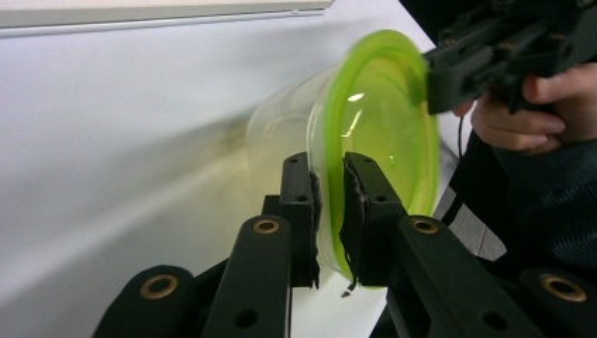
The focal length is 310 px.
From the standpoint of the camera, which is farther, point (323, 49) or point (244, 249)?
point (323, 49)

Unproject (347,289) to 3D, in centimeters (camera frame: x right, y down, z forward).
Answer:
(2.7, 6.8, 17.2)

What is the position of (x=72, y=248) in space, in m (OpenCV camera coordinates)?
(-0.084, 0.029, 0.112)

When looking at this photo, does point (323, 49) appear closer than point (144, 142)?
No

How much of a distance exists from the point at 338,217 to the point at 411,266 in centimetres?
4.1

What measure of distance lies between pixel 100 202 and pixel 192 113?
0.218 ft

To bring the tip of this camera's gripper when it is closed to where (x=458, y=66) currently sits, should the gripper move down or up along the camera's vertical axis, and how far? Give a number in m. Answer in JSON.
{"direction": "up", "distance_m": 0.057}

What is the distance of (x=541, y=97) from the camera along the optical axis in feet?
0.57

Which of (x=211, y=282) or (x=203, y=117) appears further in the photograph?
(x=203, y=117)

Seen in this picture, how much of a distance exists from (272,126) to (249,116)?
35mm

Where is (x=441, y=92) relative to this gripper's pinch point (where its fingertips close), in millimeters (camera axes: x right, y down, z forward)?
(60, -45, 35)

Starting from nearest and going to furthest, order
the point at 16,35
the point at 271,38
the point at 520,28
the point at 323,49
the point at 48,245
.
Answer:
the point at 48,245
the point at 16,35
the point at 520,28
the point at 271,38
the point at 323,49

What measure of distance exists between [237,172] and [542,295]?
13.9 centimetres

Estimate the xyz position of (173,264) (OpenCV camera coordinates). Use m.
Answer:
(-0.053, 0.040, 0.129)

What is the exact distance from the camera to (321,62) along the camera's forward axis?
10.54 inches

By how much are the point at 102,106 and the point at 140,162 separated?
0.107 ft

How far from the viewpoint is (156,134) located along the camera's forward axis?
0.15 m

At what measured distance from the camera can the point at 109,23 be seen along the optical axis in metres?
0.16

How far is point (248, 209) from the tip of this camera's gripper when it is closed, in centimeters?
6.1

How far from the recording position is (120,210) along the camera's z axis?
0.416ft

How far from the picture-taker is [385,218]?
2.96 inches

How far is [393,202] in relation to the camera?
0.08 m

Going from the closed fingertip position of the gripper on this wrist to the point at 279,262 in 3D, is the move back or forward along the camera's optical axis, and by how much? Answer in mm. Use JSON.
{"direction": "back", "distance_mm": 55}

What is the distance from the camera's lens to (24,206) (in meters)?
0.11

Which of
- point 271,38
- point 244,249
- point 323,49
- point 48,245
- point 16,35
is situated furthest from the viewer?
point 323,49

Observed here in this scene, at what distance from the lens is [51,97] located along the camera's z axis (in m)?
0.13

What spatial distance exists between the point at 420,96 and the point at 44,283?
0.18 m
